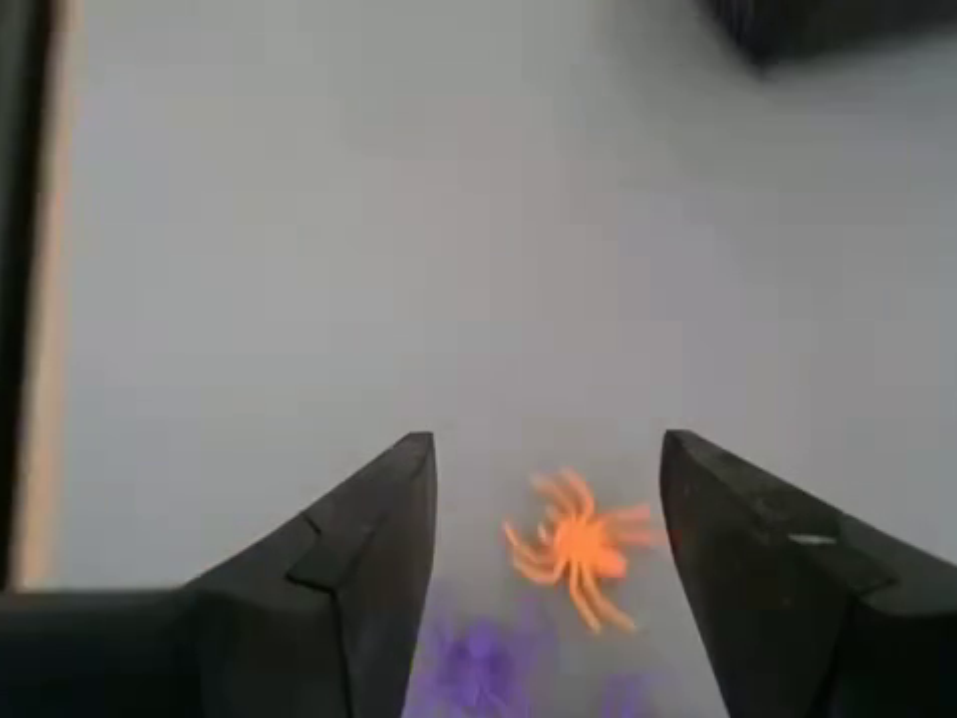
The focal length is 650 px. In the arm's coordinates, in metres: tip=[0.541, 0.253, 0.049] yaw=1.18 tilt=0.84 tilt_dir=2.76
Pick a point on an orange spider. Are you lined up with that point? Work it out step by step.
Orange spider: at (580, 542)
Going straight down, the gripper lands at: (538, 529)
Offset right in the image ≈ 0.009 m
Offset up in the image ≈ -0.003 m
Image right, in the arm's axes = (cos(yaw), sin(yaw)) = (cos(1.18), sin(1.18)) = (0.381, 0.925)
Image up, in the arm's axes = (-sin(yaw), cos(yaw)) = (-0.925, 0.381)
Move = offset right × image right + offset up × image up = 0.009 × (0.381, 0.925) + (-0.003) × (-0.925, 0.381) = (0.006, 0.007) m
Target = tip + move = (0.541, 0.253) + (0.006, 0.007) = (0.547, 0.260) m
Length of the move = √(0.006² + 0.007²) = 0.009 m
Lined up (within 0.02 m)? 0.009 < 0.02, so yes
